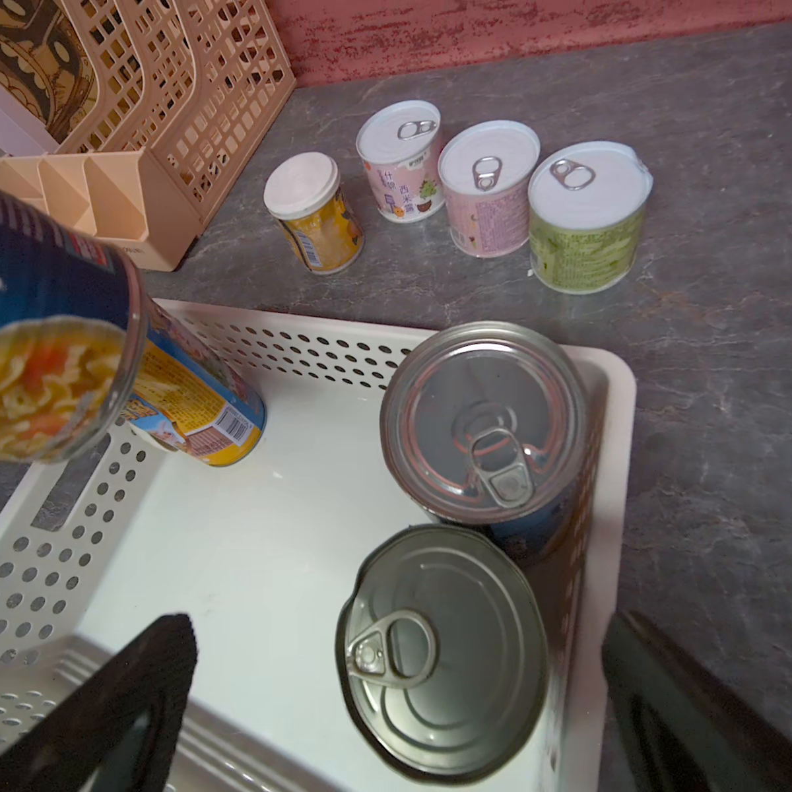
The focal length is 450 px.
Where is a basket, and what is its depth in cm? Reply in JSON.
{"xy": [216, 75], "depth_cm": 49.0}
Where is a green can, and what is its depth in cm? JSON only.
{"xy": [591, 185], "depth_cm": 29.4}
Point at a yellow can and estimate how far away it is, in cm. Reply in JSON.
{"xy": [304, 199], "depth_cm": 35.5}
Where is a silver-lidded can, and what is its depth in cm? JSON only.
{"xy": [441, 650], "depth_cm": 15.4}
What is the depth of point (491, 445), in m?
0.18
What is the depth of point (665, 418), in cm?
27.1
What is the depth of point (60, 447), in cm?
14.9
